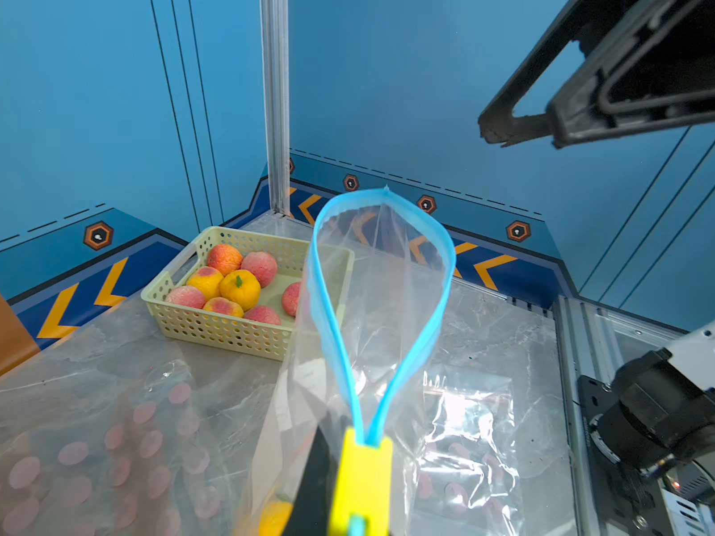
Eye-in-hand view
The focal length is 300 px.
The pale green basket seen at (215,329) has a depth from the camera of 43.0 cm.
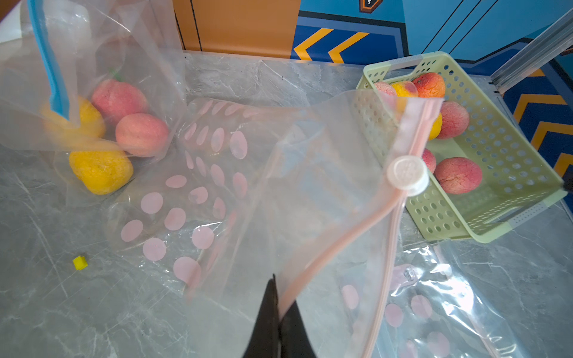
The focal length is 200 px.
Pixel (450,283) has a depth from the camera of 30.6 cm.
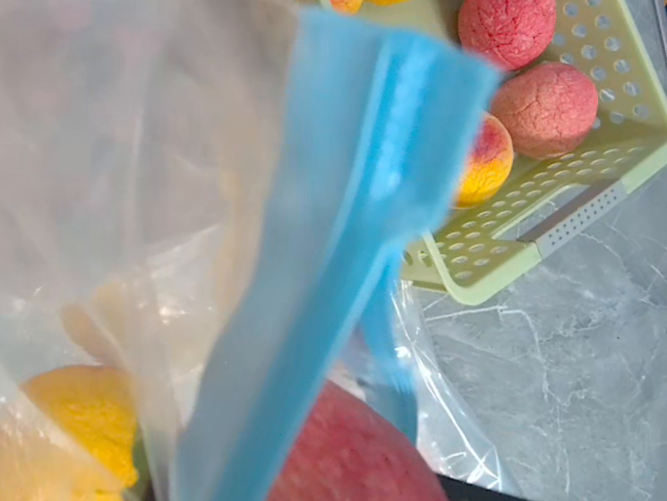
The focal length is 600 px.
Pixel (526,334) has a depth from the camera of 48.7 cm.
